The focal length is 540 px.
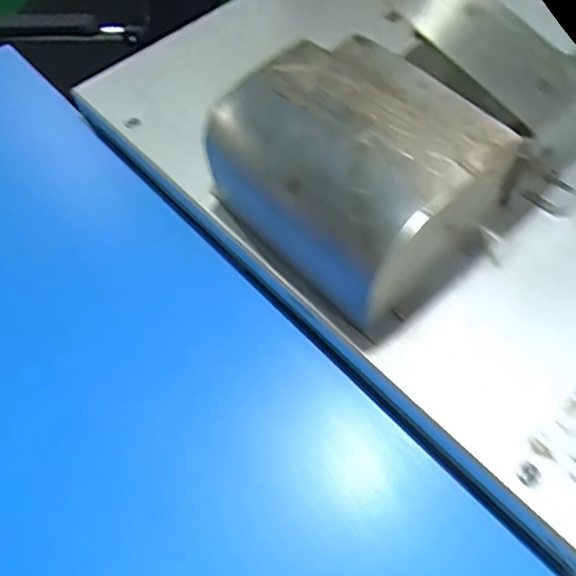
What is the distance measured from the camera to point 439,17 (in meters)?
0.502

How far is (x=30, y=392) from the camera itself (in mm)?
1029

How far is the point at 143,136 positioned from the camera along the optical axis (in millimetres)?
550

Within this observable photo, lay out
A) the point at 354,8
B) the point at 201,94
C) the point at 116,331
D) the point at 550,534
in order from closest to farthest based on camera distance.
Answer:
the point at 550,534 < the point at 201,94 < the point at 354,8 < the point at 116,331

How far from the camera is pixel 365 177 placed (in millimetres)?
375

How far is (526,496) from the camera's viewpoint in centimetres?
36.9

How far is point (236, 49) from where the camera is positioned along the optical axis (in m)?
0.598

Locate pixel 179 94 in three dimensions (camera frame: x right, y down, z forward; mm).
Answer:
(-110, -197, 549)

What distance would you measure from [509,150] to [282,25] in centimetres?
38.6

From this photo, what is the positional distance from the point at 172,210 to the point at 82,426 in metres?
0.750

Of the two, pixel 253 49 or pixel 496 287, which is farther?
pixel 253 49

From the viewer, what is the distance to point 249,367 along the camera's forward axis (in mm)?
699

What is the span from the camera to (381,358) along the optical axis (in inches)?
16.49

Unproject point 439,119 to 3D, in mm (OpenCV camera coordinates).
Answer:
(112, -124, 397)

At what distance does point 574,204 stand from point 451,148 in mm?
162

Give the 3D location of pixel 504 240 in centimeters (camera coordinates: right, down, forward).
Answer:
(18.6, -4.1, 46.4)

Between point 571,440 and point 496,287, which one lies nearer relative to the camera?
point 571,440

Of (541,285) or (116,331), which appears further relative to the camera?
(116,331)

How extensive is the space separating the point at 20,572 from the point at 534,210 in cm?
69.7

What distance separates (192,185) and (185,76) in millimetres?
160

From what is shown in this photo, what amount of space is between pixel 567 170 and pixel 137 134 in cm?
41.3

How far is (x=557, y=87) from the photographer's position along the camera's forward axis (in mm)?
421

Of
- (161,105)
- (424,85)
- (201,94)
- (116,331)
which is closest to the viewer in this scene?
(424,85)
